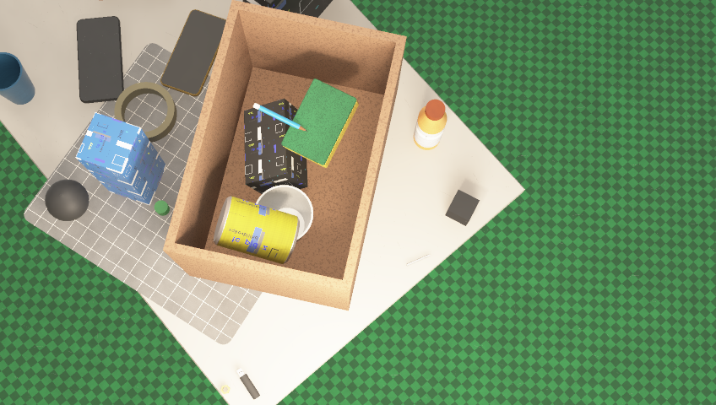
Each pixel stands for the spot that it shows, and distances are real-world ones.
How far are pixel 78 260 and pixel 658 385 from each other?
1516 mm

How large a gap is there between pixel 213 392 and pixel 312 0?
1157 mm

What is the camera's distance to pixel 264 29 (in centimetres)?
134.7

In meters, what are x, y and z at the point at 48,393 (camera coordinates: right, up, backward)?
(-0.771, -0.477, -2.224)

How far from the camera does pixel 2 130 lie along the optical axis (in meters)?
2.385

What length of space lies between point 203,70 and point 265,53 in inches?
5.05

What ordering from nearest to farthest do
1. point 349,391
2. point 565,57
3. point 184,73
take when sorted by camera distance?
point 184,73, point 349,391, point 565,57

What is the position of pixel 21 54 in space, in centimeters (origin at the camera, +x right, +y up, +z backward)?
(-56.9, 25.1, -150.9)

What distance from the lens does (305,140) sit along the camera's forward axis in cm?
132.6

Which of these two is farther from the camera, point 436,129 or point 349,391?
point 349,391

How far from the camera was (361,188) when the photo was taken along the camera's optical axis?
4.791 feet

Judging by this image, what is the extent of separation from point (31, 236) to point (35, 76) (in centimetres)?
92.4

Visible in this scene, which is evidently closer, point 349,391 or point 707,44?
point 349,391

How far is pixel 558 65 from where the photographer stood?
8.068 ft

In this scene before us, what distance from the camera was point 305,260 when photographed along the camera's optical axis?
4.692 feet

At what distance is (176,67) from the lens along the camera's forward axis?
1.499 metres

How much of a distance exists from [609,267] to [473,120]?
528 mm

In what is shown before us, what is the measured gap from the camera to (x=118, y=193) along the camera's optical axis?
1440 mm

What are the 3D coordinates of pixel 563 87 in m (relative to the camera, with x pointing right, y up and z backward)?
(0.563, 0.316, -2.444)

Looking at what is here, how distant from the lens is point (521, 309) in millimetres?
2297

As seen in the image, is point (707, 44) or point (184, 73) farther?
point (707, 44)

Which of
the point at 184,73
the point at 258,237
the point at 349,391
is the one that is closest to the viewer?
the point at 258,237

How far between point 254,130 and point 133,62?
0.888 feet
